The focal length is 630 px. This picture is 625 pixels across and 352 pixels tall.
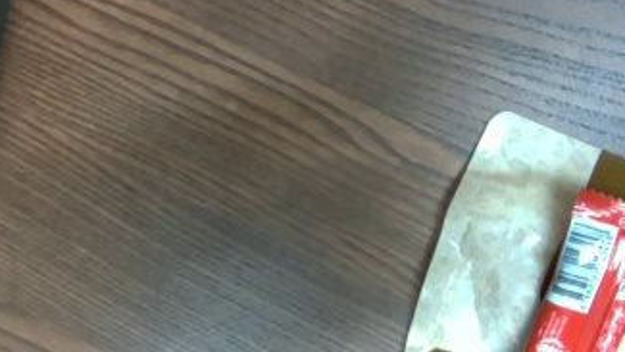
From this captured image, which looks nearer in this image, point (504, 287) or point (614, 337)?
point (614, 337)

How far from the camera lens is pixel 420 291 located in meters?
0.273

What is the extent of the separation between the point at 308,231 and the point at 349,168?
1.31 inches

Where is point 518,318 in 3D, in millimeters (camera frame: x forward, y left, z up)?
(249, -81, -57)

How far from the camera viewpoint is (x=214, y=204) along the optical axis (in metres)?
0.281

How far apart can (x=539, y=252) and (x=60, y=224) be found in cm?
21.4

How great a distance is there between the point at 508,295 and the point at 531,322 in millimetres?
13

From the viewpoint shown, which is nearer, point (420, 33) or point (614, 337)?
point (614, 337)

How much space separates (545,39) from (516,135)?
0.038 meters

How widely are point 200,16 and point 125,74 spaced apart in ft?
0.140

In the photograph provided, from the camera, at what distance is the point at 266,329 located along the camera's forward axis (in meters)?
0.285

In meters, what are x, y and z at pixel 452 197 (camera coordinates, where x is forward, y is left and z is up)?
(0.265, -0.058, -0.009)

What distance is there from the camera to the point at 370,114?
267 mm

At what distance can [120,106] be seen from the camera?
0.281 m

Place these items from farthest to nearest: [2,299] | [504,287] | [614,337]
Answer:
[2,299] > [504,287] > [614,337]

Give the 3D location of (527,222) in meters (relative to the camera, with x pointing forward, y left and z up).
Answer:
(0.248, -0.083, -0.018)

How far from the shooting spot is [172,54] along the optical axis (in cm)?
27.5

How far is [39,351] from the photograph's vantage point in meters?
0.304

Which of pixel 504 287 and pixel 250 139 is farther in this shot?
pixel 250 139

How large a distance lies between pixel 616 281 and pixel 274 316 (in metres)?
0.141

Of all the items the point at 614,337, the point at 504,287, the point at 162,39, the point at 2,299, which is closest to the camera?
the point at 614,337

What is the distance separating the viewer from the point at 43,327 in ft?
0.989

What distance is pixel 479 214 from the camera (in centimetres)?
25.4
